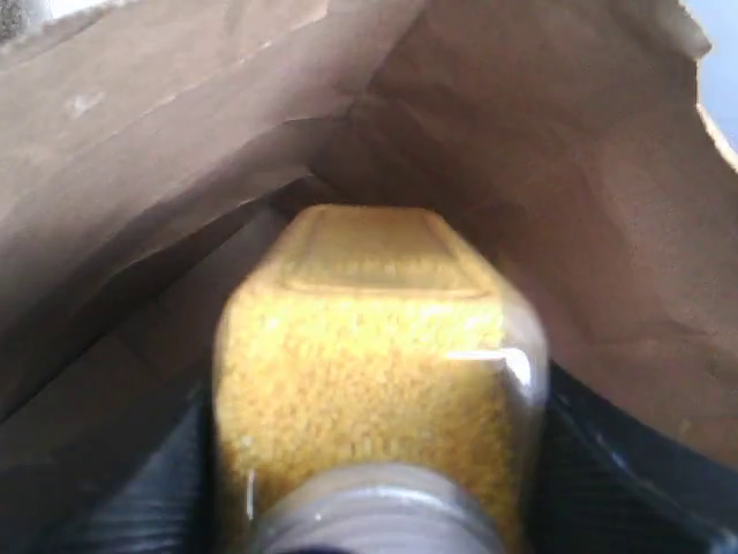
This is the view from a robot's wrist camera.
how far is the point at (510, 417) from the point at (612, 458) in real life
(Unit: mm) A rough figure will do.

approx. 16mm

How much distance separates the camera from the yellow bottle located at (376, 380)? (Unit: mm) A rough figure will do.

approx. 82mm

